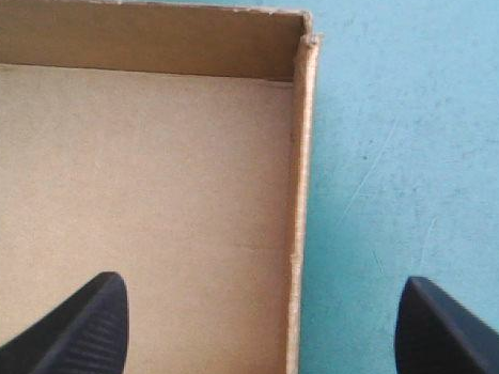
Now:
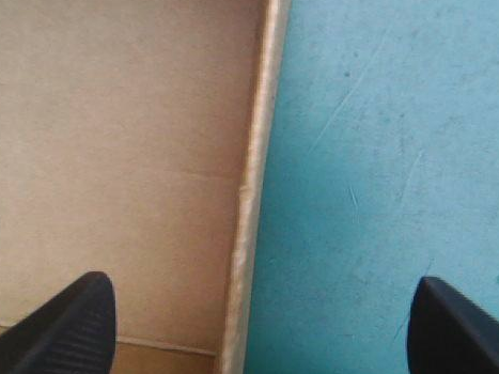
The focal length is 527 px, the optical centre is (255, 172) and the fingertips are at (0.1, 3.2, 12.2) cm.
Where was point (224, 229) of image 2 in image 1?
[271, 293]
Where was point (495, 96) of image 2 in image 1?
[492, 170]
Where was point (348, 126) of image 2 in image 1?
[369, 201]
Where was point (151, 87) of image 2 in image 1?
[203, 177]
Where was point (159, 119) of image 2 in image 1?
[210, 203]
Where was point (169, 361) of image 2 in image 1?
out of view
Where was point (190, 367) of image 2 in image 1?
out of view
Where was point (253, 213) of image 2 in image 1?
[300, 274]
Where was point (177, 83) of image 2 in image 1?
[224, 173]
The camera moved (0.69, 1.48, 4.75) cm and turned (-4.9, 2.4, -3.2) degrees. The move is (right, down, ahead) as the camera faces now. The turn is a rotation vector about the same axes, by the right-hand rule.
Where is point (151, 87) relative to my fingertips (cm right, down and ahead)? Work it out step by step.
Same point in image 1: (203, 177)
Lens distortion: small
With the camera's turn undone = (203, 177) rotated by (4.9, -2.4, 3.2) degrees = (181, 128)
Shift in y = 128 - 87 = 41 px
Pixels from centre = 128 - 172 = -44 px
Depth = (focal length * move down - pixels from centre * move ahead) / shift = (527 * 1.48 - (-44) * 4.75) / 41 = (779.96 - (-209)) / 41 = 988.96 / 41 = 24.1 cm
Right of the camera = (x - centre x) * depth / focal length = (151 - 255) * 24.1 / 527 = -4.8 cm
Down from the camera = (y - centre y) * depth / focal length = (87 - 172) * 24.1 / 527 = -3.9 cm
From the fingertips = (right, down, depth) - fingertips = (-4.8, -3.9, 24.1) - (0.1, 3.2, 12.2) = (-4.9, -7.1, 11.9) cm
Would closing now pinch that exact spot? no
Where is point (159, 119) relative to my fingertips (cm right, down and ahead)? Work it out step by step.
Same point in image 1: (210, 203)
Lens distortion: small
With the camera's turn undone = (210, 203) rotated by (4.9, -2.4, 3.2) degrees = (187, 155)
Shift in y = 155 - 119 = 36 px
Pixels from centre = 155 - 172 = -17 px
Depth = (focal length * move down - pixels from centre * move ahead) / shift = (527 * 1.48 - (-17) * 4.75) / 36 = (779.96 - (-80.75)) / 36 = 860.71 / 36 = 23.9 cm
Right of the camera = (x - centre x) * depth / focal length = (159 - 255) * 23.9 / 527 = -4.4 cm
Down from the camera = (y - centre y) * depth / focal length = (119 - 172) * 23.9 / 527 = -2.4 cm
From the fingertips = (right, down, depth) - fingertips = (-4.4, -2.4, 23.9) - (0.1, 3.2, 12.2) = (-4.5, -5.6, 11.7) cm
Would closing now pinch that exact spot? no
